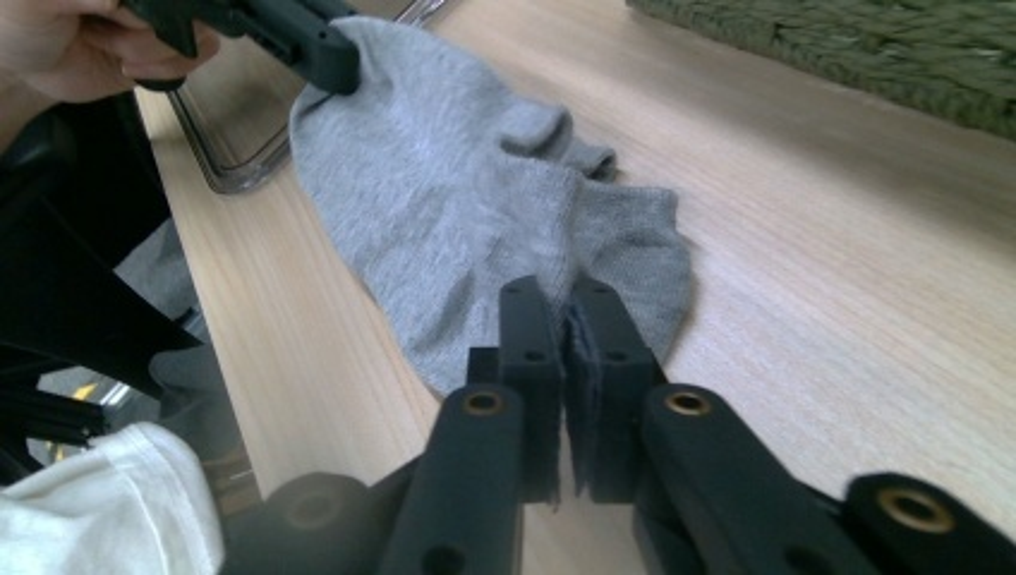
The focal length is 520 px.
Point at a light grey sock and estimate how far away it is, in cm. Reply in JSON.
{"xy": [468, 202], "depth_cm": 14.7}
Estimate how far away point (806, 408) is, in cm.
10.8
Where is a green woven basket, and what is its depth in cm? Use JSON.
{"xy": [921, 53], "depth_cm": 11.4}
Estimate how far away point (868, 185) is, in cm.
12.3
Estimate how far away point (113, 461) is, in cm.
25.6
